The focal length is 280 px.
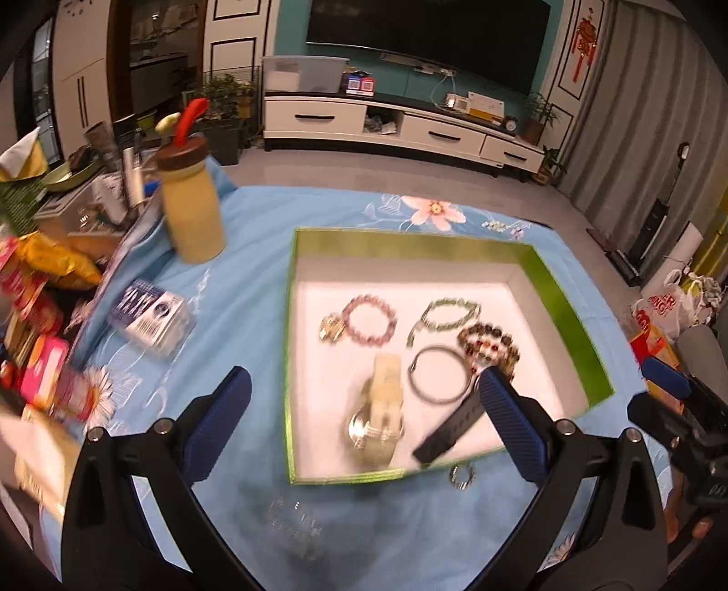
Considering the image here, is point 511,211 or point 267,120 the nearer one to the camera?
point 267,120

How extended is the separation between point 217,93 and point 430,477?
6.351ft

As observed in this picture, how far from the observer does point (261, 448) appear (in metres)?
0.178

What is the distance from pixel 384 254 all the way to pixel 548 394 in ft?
0.780

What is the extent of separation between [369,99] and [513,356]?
5.365 feet

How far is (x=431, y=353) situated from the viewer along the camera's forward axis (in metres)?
0.259

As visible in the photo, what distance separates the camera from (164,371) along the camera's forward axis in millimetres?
197

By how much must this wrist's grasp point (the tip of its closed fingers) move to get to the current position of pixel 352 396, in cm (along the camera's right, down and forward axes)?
(-0.9, 5.5, 9.0)

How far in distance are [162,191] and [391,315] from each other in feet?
0.929

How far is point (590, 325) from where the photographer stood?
32.4 cm

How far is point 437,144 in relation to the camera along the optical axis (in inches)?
64.02

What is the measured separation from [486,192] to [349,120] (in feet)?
3.238

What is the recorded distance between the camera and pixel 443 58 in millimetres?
1343

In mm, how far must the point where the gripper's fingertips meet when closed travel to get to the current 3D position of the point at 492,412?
64

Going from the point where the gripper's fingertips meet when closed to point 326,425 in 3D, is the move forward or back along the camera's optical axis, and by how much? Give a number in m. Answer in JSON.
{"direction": "forward", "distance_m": 0.070}

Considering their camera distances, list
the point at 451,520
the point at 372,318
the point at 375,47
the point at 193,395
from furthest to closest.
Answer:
the point at 375,47, the point at 372,318, the point at 193,395, the point at 451,520

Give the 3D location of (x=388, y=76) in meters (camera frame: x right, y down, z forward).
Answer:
(0.167, -1.445, 1.497)

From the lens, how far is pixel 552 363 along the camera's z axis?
25.3cm

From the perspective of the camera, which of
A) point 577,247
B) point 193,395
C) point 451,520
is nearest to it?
point 451,520

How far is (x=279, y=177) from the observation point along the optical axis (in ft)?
4.417

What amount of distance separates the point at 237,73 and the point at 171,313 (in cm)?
190.8

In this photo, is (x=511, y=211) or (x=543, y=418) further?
(x=511, y=211)

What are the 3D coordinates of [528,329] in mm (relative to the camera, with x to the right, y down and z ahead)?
(199, 50, 296)

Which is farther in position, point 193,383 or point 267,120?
point 267,120

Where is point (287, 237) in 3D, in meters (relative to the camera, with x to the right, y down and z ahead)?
(-0.096, -0.065, 0.341)

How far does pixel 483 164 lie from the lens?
5.917 feet

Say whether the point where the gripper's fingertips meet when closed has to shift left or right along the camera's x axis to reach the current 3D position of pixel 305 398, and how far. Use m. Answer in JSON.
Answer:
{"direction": "left", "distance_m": 0.048}
